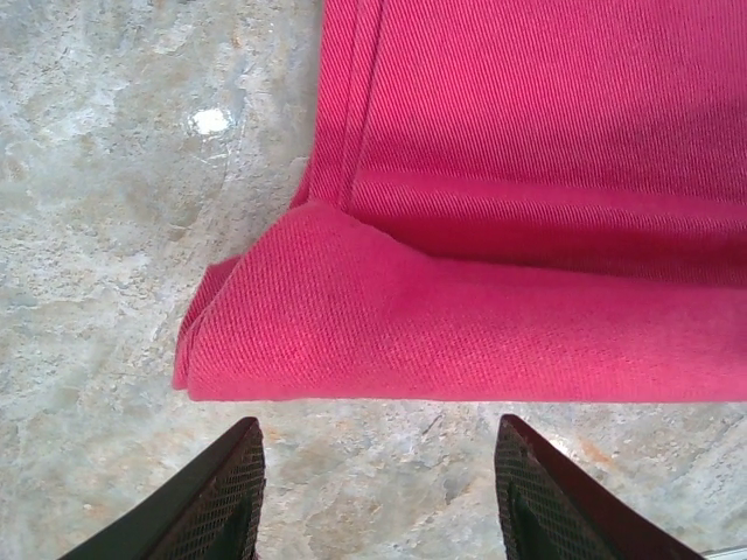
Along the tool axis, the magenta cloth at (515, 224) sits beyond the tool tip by 10.3 centimetres.
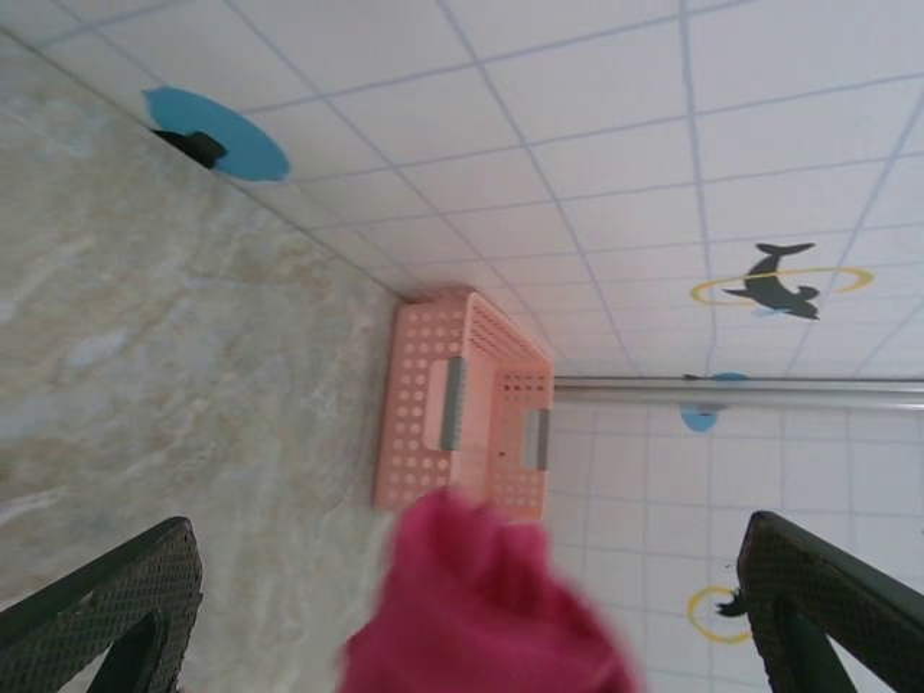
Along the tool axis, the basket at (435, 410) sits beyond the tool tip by 34.5 centimetres.
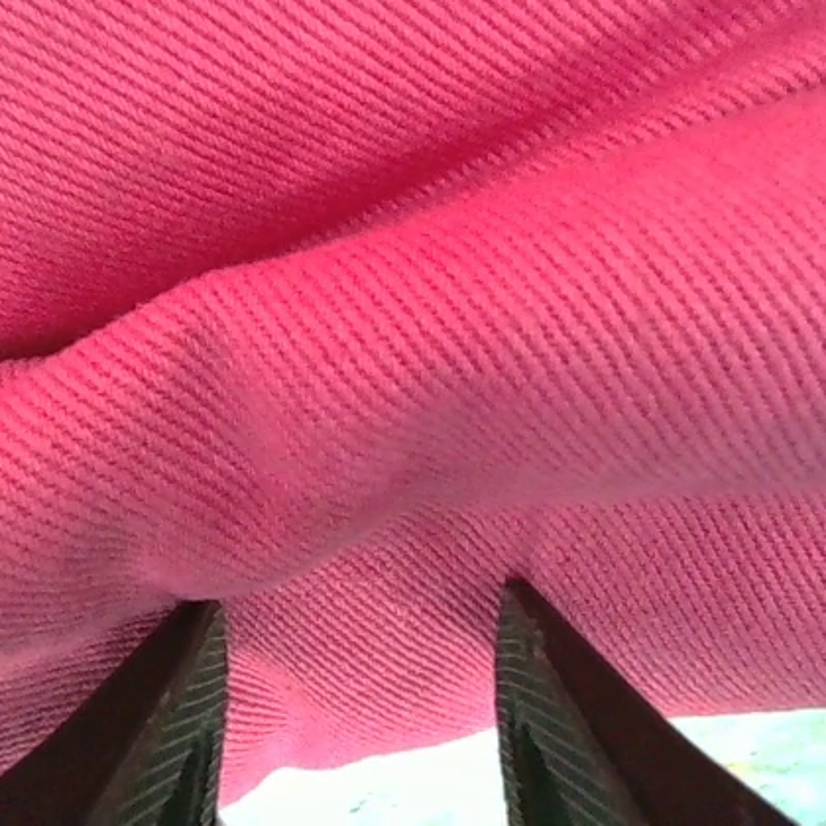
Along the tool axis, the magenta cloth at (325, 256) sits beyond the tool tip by 0.6 centimetres.
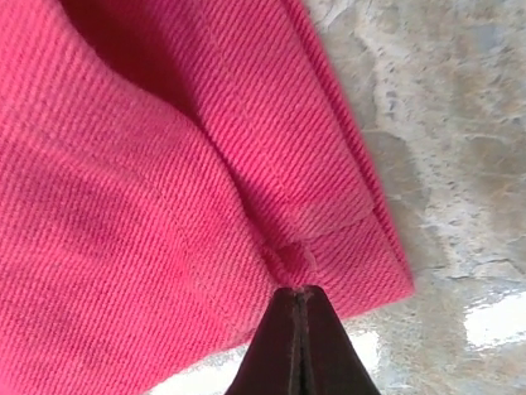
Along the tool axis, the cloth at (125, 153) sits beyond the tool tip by 1.3 centimetres.
